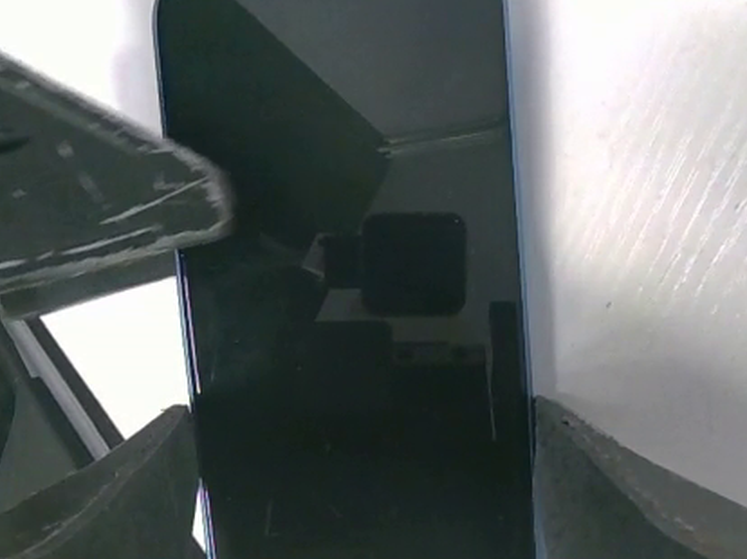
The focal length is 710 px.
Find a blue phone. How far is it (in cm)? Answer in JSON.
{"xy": [358, 336], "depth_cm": 14.0}
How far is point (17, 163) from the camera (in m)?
0.115
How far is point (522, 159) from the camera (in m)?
0.152
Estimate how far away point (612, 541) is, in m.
0.099
